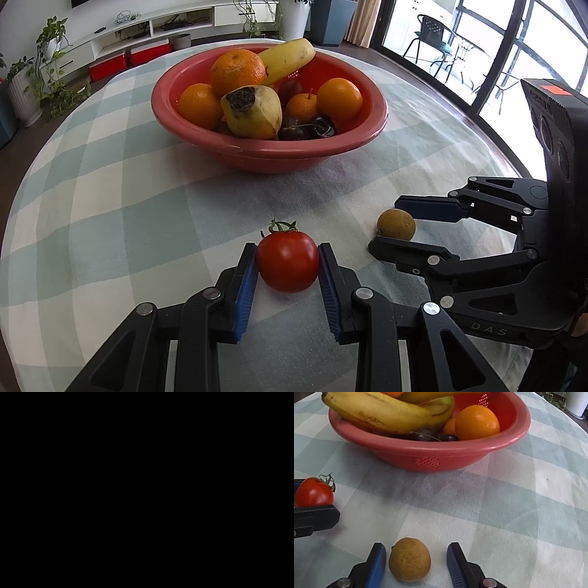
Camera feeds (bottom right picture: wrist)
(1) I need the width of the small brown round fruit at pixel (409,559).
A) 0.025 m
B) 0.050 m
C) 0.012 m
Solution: A
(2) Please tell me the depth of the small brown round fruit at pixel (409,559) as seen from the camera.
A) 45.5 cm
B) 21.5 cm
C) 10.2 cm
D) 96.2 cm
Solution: C
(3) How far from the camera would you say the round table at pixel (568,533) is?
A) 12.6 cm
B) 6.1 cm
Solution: A
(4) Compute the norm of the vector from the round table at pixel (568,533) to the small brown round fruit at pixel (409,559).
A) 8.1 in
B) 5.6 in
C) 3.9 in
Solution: B
